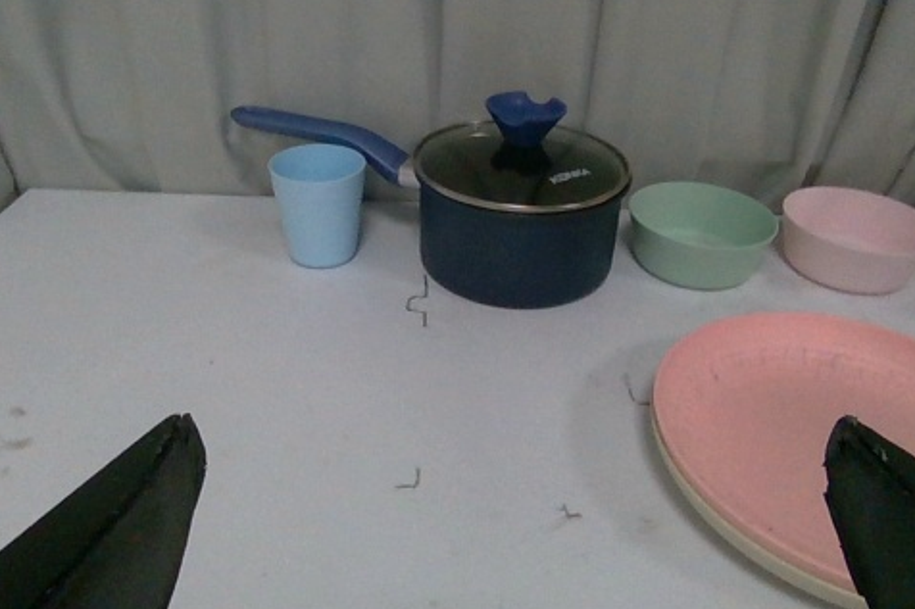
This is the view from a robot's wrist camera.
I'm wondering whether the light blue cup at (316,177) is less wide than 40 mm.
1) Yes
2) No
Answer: 2
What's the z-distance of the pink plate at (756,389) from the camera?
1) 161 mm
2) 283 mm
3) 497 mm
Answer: 3
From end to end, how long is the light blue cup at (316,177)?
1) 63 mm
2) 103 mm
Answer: 2
